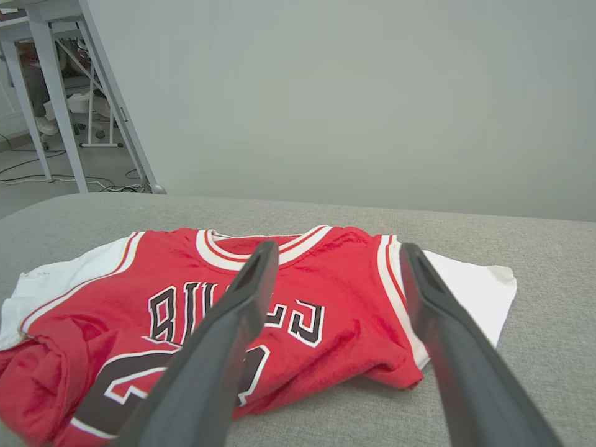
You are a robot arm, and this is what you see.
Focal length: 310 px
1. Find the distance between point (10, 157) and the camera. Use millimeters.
2374 millimeters
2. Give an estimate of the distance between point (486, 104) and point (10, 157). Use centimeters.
311.8 centimeters
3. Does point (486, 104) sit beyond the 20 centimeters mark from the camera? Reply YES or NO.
YES
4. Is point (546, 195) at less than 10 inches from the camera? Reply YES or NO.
NO
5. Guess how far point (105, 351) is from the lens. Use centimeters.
19.9 centimeters
